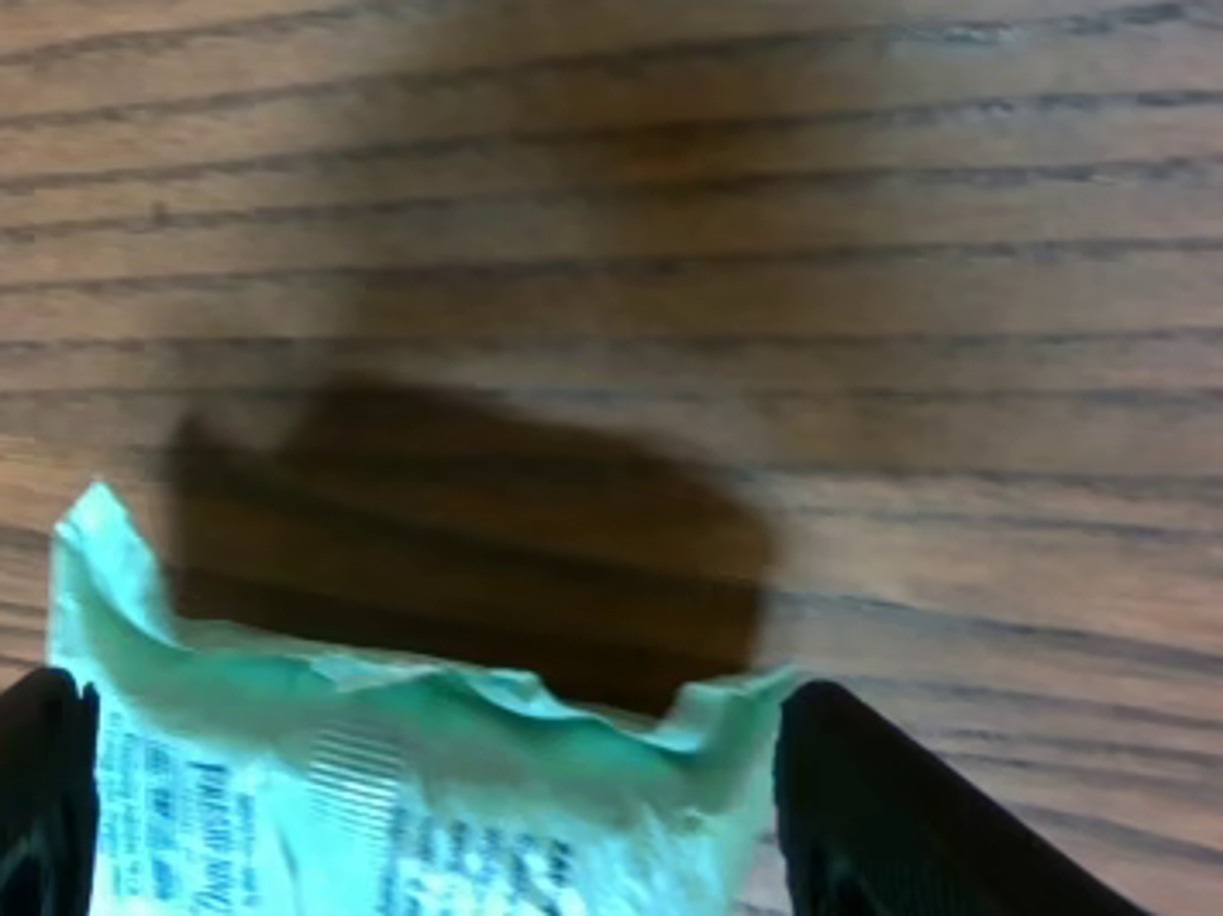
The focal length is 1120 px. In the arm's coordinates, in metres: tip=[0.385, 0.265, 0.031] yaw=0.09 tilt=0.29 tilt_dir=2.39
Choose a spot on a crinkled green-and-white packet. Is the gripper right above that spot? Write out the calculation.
Crinkled green-and-white packet: at (363, 800)
Spot straight below the gripper: (494, 648)
Offset right in the image ≈ -0.011 m
Offset up in the image ≈ -0.010 m
Image right, in the arm's axes = (cos(yaw), sin(yaw)) = (cos(0.09), sin(0.09)) = (0.996, 0.090)
Image up, in the arm's axes = (-sin(yaw), cos(yaw)) = (-0.090, 0.996)
Move = offset right * image right + offset up * image up = -0.011 * (0.996, 0.090) + (-0.010) * (-0.090, 0.996) = (-0.010, -0.011) m
New position = tip + move = (0.385, 0.265) + (-0.010, -0.011) = (0.375, 0.254) m
Distance to move = sqrt((-0.010)^2 + (-0.011)^2) = 0.015 m
Lined up (within 0.02 m)? 0.015 < 0.02, so yes
